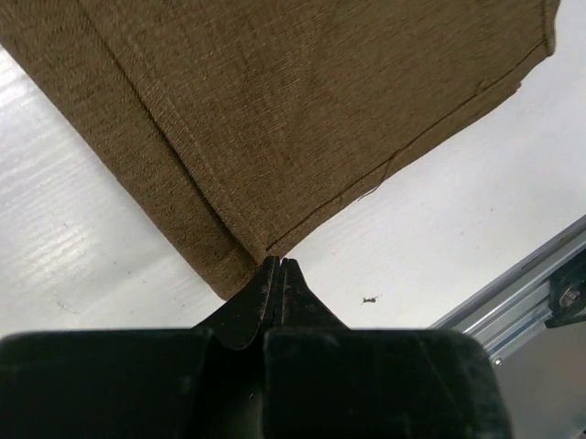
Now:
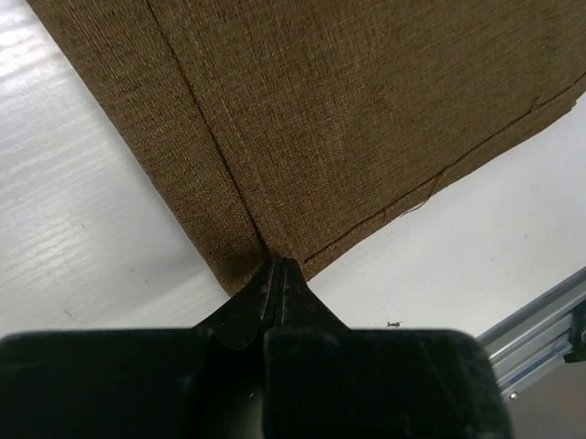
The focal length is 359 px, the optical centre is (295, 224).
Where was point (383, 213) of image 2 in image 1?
[339, 197]
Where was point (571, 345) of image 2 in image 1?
[551, 311]
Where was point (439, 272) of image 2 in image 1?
[409, 247]
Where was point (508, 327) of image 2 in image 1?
[486, 297]
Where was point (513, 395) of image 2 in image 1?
[497, 362]
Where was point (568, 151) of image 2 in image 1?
[523, 125]
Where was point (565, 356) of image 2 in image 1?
[546, 322]
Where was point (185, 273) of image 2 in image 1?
[163, 262]
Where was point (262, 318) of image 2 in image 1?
on the gripper
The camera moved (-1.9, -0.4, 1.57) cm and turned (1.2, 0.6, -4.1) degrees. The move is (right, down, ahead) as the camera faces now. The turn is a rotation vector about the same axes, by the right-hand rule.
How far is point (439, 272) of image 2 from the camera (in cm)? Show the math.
Match in image 1: (409, 247)
Lens distortion: small
With the camera's turn undone = (409, 247) rotated by (-1.2, -0.6, 4.1) degrees = (403, 262)
Parallax in x = 403 − 439 = -36 px
Pixels from centre = 403 − 295 = 108 px
Depth = (focal length × move right − pixels from centre × move ahead) / parallax = (359 × (-1.9) − 108 × 1.57) / (-36) = (-682.1 − 169.56) / (-36) = -851.66 / (-36) = 23.7 cm
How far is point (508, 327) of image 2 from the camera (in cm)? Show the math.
Match in image 1: (486, 297)
Lens distortion: small
With the camera's turn undone = (486, 297) rotated by (-1.2, -0.6, 4.1) degrees = (476, 318)
Parallax in x = 476 − 508 = -32 px
Pixels from centre = 476 − 295 = 181 px
Depth = (focal length × move right − pixels from centre × move ahead) / parallax = (359 × (-1.9) − 181 × 1.57) / (-32) = (-682.1 − 284.17) / (-32) = -966.27 / (-32) = 30.2 cm
